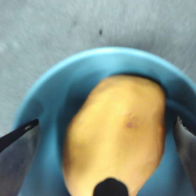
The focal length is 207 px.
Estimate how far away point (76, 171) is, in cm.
11.9
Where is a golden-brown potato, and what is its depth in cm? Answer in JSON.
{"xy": [115, 132], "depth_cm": 11.7}
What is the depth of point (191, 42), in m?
0.180
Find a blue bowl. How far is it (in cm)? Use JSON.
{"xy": [49, 108], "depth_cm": 14.1}
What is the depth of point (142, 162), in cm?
11.7
